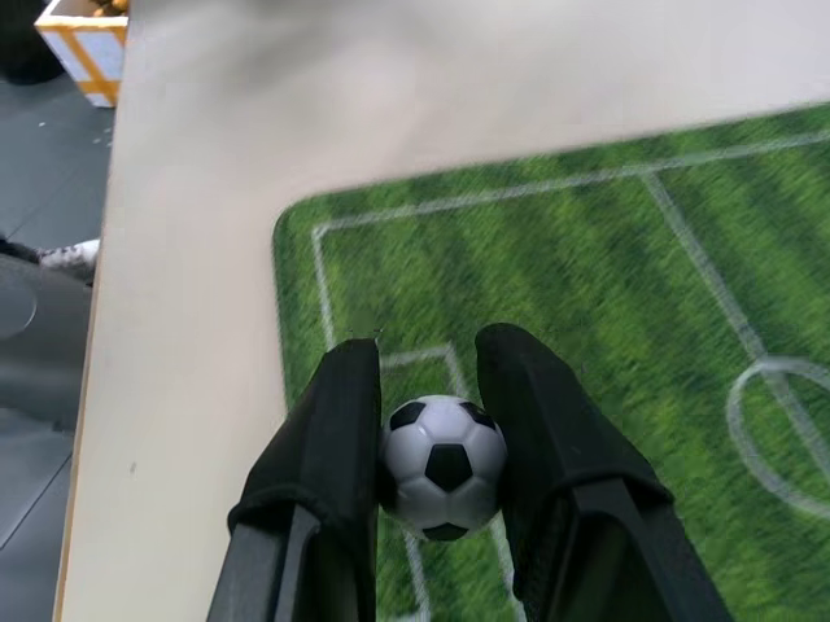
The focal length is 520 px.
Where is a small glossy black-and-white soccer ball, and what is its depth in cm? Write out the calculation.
Pixel: (444, 464)
Edges: (437, 540), (446, 396)
Span in the image = √((446 − 437)² + (540 − 396)²) = 144 px
Actual span ≈ 2.2 cm
Distance = focal length × actual span / span in the image = 520 × 2.2 / 144 = 7.9 cm
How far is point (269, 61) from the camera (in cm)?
21.1
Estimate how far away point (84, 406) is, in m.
0.135
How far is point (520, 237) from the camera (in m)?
0.152
